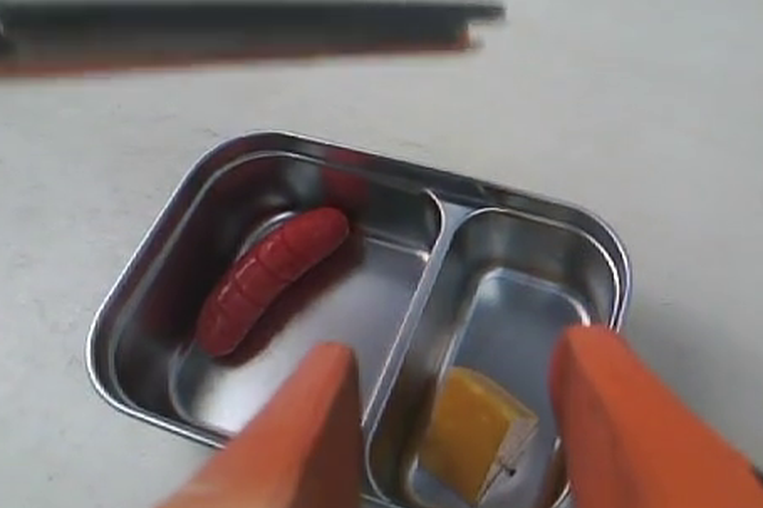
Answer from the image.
1. If the robot collected items in top-down order as shown in the photo, which of the cheese or the sausage would be collected later? Return JSON.
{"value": "the cheese"}
2. Would moving the gripper right in the camera's view bring it closer to the sausage? Return JSON.
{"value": "no"}
3. In a horizontally flipped copy of this image, which side of the sausage would the cheese be on, left or right? Return JSON.
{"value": "left"}
